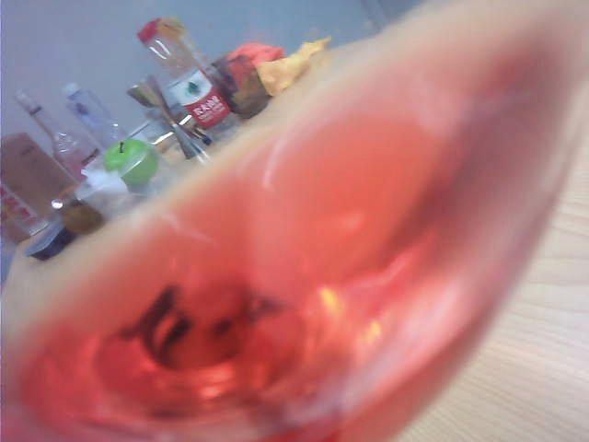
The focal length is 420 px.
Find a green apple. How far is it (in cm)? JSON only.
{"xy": [134, 159], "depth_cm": 64.4}
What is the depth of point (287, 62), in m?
0.861
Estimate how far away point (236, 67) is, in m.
0.823
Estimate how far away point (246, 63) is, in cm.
83.4
